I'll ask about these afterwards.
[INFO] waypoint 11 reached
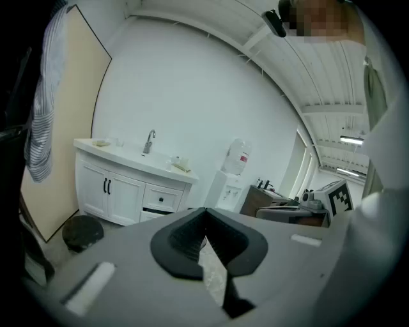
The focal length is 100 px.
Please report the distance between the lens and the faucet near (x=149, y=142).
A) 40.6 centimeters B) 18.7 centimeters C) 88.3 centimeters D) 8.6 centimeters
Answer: C
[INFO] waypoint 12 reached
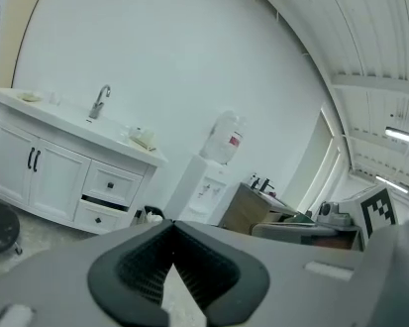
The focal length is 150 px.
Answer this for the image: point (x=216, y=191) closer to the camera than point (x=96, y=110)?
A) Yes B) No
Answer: B
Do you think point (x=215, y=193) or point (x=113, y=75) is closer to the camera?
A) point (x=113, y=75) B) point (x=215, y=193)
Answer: A
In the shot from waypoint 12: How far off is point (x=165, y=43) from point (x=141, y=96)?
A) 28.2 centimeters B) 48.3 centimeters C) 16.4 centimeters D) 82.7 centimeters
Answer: B
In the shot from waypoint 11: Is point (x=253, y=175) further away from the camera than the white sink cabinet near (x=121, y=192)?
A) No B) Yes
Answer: B
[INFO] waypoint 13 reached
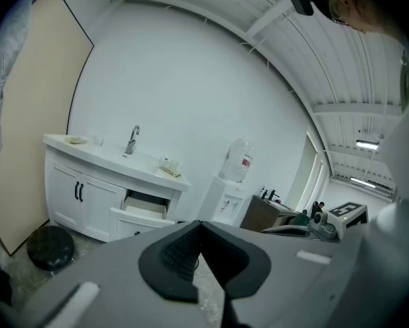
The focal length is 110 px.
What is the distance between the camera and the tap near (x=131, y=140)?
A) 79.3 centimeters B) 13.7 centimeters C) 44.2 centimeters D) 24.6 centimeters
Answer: A
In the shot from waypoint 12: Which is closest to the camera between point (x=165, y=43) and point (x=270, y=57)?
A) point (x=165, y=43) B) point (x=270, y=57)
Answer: A
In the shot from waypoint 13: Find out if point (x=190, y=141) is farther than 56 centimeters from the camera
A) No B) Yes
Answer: B
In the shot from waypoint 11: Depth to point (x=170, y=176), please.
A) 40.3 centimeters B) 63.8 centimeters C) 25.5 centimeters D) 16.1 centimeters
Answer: B
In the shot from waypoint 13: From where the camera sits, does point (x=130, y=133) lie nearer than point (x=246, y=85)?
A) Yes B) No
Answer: A
